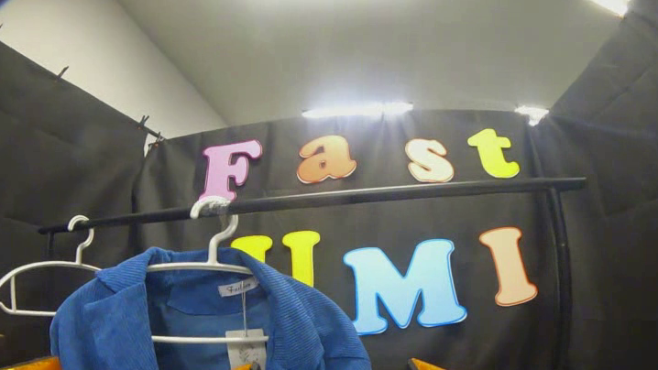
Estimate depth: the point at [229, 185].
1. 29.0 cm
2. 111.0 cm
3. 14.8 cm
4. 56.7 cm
2

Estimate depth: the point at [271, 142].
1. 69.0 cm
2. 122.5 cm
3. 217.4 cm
2

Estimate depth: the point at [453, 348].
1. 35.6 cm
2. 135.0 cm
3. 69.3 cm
3

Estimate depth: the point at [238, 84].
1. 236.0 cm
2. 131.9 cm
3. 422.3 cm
1

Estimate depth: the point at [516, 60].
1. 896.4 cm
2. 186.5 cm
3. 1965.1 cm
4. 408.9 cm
2

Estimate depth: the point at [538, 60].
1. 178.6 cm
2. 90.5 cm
1

